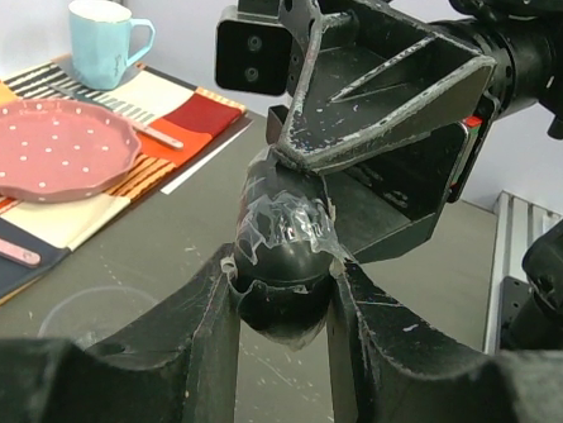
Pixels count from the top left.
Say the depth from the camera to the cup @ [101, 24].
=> 66.2 cm
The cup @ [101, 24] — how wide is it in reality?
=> 11.7 cm
